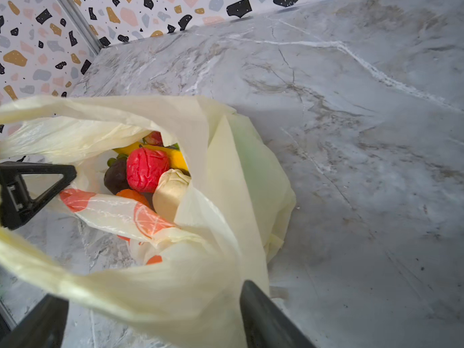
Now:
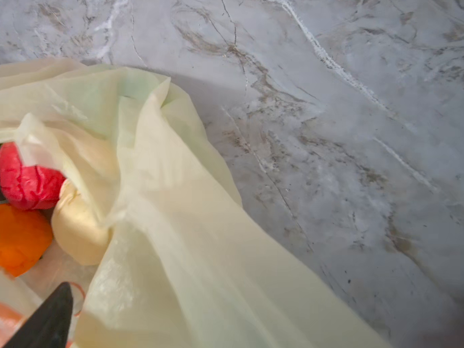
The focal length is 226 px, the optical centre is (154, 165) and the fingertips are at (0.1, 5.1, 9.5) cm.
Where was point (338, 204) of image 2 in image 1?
[405, 198]
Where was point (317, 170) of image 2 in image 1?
[378, 170]
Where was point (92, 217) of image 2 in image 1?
[177, 189]
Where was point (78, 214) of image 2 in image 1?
[169, 189]
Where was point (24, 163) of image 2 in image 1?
[142, 157]
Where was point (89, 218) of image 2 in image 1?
[175, 191]
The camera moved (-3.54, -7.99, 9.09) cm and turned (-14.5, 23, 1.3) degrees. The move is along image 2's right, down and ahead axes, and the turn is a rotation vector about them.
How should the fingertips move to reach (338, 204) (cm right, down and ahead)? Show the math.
Match in image 1: (405, 198)
Lens distortion: small
Corrected for the turn = (405, 198) rotated by (14.5, -23, -1.3) degrees = (259, 135)
Shift in x = 259 - 338 = -79 px
Pixels from centre = 259 - 154 = 105 px
Depth = (focal length * move right - pixels from centre * move ahead) / shift = (226 * (-3.54) - 105 * 9.09) / (-79) = (-800.04 - 954.45) / (-79) = -1754.49 / (-79) = 22.2 cm
Right of the camera ~ 18.1 cm
Down from the camera ~ 3.6 cm
From the fingertips = (right, down, depth) - fingertips = (18.1, 3.6, 22.2) - (0.1, 5.1, 9.5) = (18.0, -1.5, 12.7) cm
Between the fingers? no
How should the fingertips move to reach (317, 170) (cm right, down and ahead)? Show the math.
Match in image 1: (378, 170)
Lens distortion: small
Corrected for the turn = (378, 170) rotated by (14.5, -23, -1.3) degrees = (247, 114)
Shift in x = 247 - 317 = -70 px
Pixels from centre = 247 - 154 = 93 px
Depth = (focal length * move right - pixels from centre * move ahead) / shift = (226 * (-3.54) - 93 * 9.09) / (-70) = (-800.04 - 845.37) / (-70) = -1645.41 / (-70) = 23.5 cm
Right of the camera = (x - centre x) * depth / focal length = (317 - 154) * 23.5 / 226 = 16.9 cm
Down from the camera = (y - centre y) * depth / focal length = (170 - 165) * 23.5 / 226 = 0.5 cm
From the fingertips = (right, down, depth) - fingertips = (16.9, 0.5, 23.5) - (0.1, 5.1, 9.5) = (16.8, -4.6, 14.0) cm
Between the fingers? no
